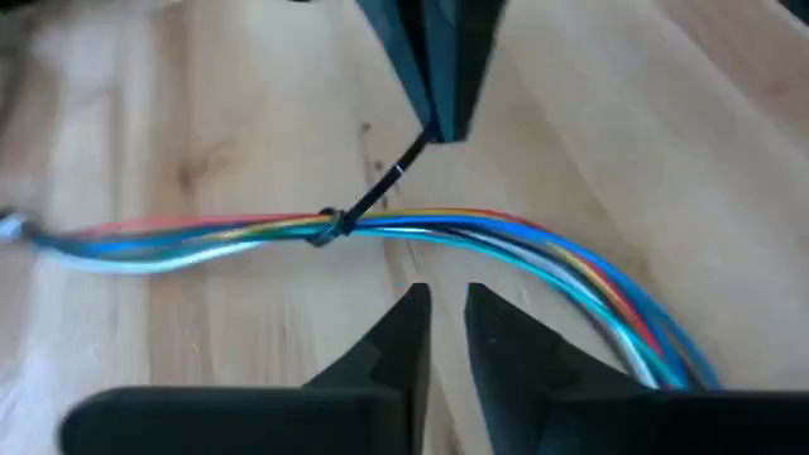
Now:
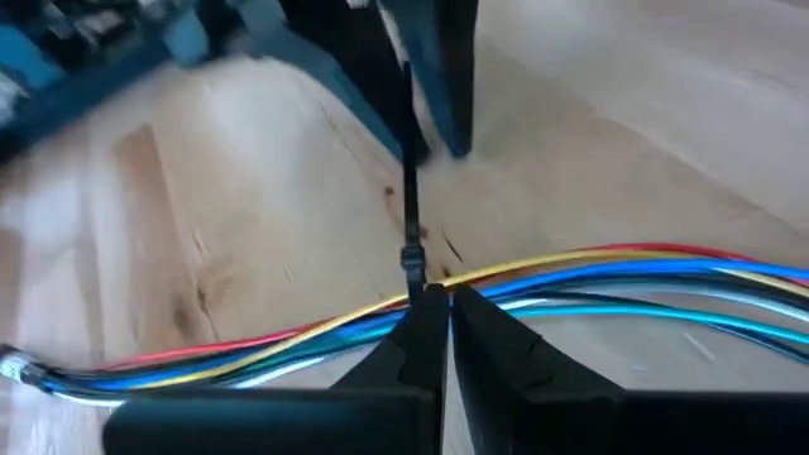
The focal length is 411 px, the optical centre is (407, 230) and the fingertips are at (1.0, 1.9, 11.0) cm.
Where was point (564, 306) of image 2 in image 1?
[454, 240]
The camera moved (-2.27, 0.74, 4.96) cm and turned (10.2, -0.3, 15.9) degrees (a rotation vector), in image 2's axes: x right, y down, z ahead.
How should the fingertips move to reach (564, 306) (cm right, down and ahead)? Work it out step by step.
Same point in image 1: (454, 240)
Lens distortion: small
Corrected for the turn = (454, 240) rotated by (-10.2, 0.3, -15.9) degrees = (468, 299)
Disparity in x = 468 − 564 = -96 px
Pixels from centre = 468 − 407 = 61 px
Depth = (focal length × move right − pixels from centre × move ahead) ÷ disparity = (411 × (-2.27) − 61 × 4.96) ÷ (-96) = (-932.97 − 302.56) ÷ (-96) = -1235.53 ÷ (-96) = 12.9 cm
Right of the camera = (x − centre x) × depth ÷ focal length = (564 − 407) × 12.9 ÷ 411 = 4.9 cm
Down from the camera = (y − centre y) × depth ÷ focal length = (306 − 230) × 12.9 ÷ 411 = 2.4 cm
Offset = (right, down, depth) − fingertips = (4.9, 2.4, 12.9) − (1.0, 1.9, 11.0) = (3.9, 0.5, 1.9) cm
Is that point where the fingertips would close? no
